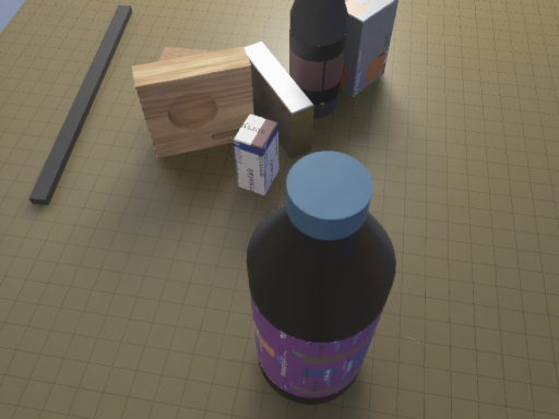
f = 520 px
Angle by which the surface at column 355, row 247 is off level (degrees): 60
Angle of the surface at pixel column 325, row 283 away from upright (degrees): 30
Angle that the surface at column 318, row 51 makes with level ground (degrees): 90
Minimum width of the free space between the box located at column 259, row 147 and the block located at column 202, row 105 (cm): 2.4
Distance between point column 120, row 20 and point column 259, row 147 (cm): 25.2
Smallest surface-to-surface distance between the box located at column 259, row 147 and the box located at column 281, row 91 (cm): 1.5
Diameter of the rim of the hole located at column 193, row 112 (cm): 3.7
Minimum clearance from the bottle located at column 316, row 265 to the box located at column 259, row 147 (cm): 8.9
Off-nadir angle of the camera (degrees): 35
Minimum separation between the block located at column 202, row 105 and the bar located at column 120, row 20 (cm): 6.1
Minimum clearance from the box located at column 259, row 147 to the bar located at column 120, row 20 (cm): 13.7
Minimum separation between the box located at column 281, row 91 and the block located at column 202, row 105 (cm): 0.9
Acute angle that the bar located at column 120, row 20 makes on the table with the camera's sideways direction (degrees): 84
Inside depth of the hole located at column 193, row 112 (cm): 1.2
